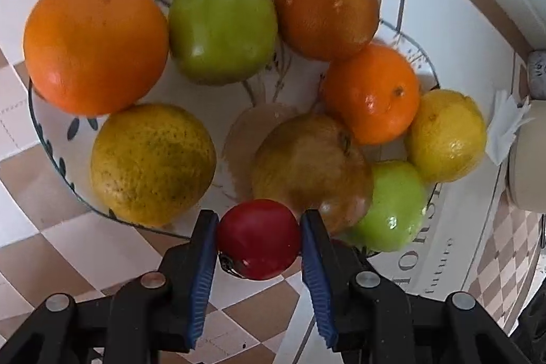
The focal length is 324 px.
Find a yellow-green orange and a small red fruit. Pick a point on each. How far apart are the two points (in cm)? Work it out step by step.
Yellow-green orange: pixel (153, 164), depth ≈ 11.5 cm
Small red fruit: pixel (258, 240), depth ≈ 10.4 cm
Difference in the image plane ≈ 4.6 cm
Depth difference = 11.5 − 10.4 = 1.1 cm
Distance = √(difference in the image plane² + depth difference²) = √(4.6² + 1.1²) = 4.7 cm
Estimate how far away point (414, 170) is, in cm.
18.4
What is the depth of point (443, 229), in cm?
27.5
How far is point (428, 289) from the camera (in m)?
0.278
